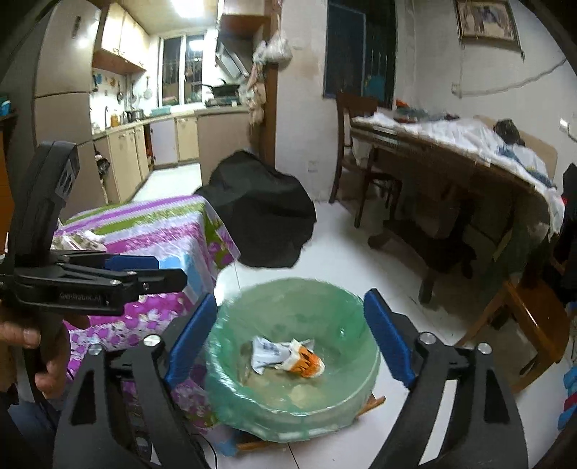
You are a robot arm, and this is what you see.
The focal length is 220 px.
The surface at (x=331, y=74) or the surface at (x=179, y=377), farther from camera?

The surface at (x=331, y=74)

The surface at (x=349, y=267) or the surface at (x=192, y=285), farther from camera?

The surface at (x=349, y=267)

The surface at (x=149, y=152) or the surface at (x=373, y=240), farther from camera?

The surface at (x=149, y=152)

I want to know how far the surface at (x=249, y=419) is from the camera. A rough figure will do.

About 19 cm

